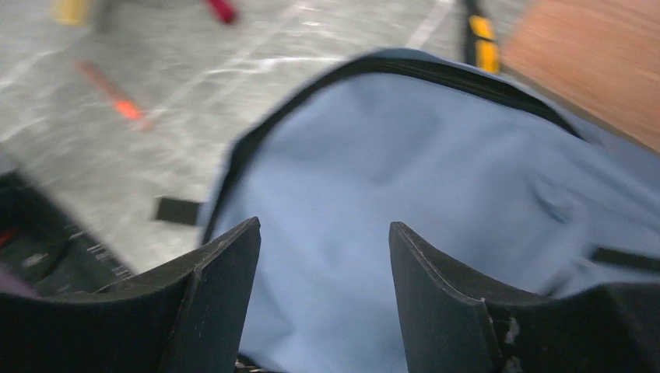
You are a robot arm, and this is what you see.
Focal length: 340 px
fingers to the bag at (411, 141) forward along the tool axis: 3.9 inches.
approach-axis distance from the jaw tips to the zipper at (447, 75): 5.1 inches.
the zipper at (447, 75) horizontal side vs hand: Right.
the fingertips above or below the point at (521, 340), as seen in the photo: Above.
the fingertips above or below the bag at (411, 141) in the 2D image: Below.
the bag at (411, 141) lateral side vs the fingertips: Right.
